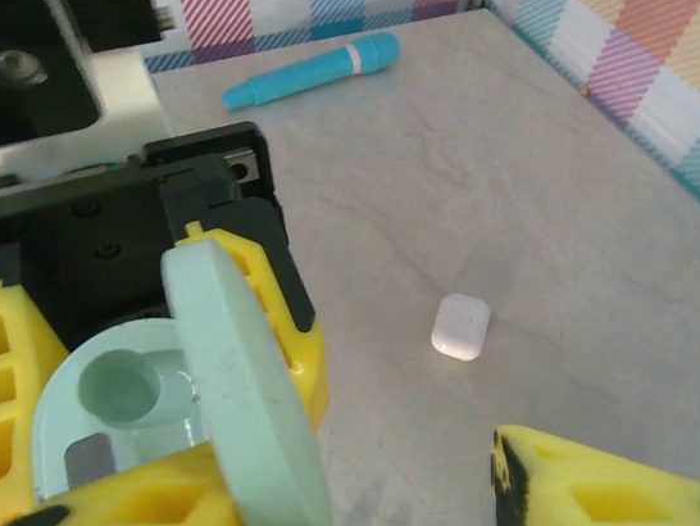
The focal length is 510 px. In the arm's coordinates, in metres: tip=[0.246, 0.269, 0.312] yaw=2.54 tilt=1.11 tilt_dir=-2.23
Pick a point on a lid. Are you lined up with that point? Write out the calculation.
Lid: at (245, 389)
Going straight down, the gripper lands: below the image
Gap right in the image ≈ -0.021 m
Gap up in the image ≈ -0.003 m
Image right, in the arm's axes = (cos(yaw), sin(yaw)) = (cos(2.54), sin(2.54)) = (-0.824, 0.566)
Image up, in the arm's axes = (-sin(yaw), cos(yaw)) = (-0.566, -0.824)
Move = gap right × image right + gap up × image up = -0.021 × (-0.824, 0.566) + (-0.003) × (-0.566, -0.824) = (0.019, -0.009) m
Target = tip + move = (0.246, 0.269) + (0.019, -0.009) = (0.265, 0.260) m
Length of the move = √(0.019² + (-0.009)²) = 0.021 m
Lined up (within 0.02 m)? 0.021 ≥ 0.02, so no
